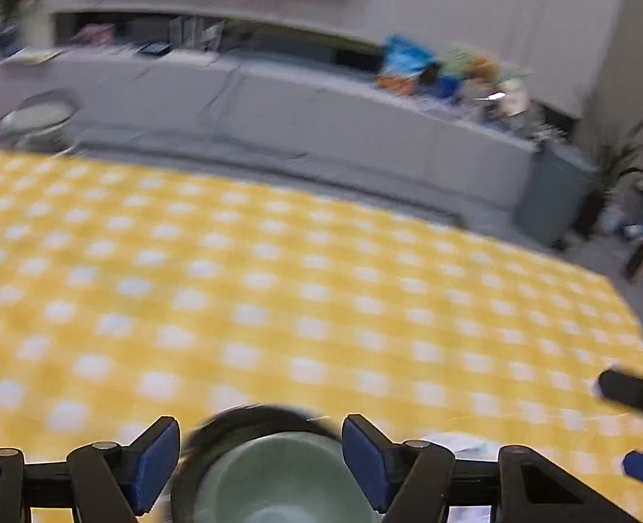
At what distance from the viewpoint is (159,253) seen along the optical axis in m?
0.466

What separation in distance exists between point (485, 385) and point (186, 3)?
175.0 centimetres

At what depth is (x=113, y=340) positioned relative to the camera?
1.176 ft

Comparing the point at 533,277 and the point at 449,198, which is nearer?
the point at 533,277

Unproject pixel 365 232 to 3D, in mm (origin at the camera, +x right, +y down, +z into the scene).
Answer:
(58, -39, 596)

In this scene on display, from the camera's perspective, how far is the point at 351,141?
5.434 feet

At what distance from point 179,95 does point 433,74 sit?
1006mm

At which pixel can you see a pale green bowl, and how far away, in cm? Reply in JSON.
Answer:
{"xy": [280, 503], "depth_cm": 22.7}

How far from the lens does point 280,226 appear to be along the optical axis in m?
0.560

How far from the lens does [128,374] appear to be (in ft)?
1.102

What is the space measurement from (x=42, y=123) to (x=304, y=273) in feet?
3.869

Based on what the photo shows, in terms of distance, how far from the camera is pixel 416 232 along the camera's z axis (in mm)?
631

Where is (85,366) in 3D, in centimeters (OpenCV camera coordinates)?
(-19.4, 8.4, 33.0)

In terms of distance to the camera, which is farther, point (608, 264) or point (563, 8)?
point (608, 264)

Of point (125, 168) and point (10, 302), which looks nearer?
point (10, 302)

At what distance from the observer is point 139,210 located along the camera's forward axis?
523 millimetres

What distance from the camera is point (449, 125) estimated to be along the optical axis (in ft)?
5.266

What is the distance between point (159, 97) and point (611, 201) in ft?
6.712

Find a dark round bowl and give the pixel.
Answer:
(253, 418)
